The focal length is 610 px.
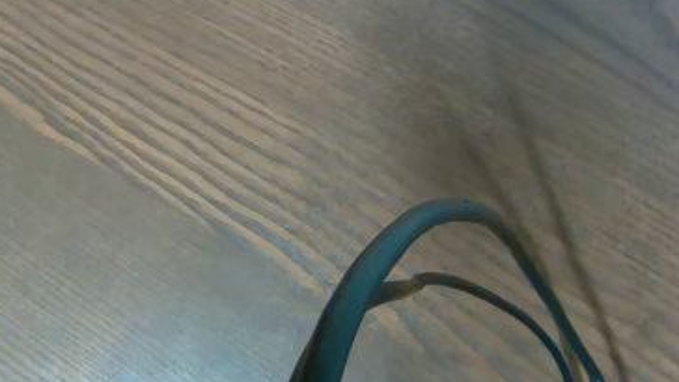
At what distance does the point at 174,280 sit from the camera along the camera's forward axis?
0.337 metres

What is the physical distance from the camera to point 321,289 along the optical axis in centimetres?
34.0

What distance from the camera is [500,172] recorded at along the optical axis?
359mm

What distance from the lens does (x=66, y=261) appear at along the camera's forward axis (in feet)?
1.105

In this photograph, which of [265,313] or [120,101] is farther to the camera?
[120,101]

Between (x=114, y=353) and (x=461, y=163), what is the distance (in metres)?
0.226

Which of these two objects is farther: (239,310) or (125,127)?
(125,127)

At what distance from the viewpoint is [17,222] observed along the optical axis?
34.1 cm

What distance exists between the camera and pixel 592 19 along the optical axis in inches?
15.07

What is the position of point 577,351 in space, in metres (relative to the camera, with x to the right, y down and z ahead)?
(0.127, 0.087, 0.338)

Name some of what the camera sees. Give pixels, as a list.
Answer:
- black cable [359, 293]

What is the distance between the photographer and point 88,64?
0.365 meters

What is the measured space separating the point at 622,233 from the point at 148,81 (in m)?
0.287

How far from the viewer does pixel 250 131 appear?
35.9 centimetres

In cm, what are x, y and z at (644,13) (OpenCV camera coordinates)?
(17.6, -10.3, 38.4)

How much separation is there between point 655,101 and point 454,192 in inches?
5.00

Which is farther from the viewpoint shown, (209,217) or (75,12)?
(75,12)

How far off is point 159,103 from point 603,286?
0.898 ft
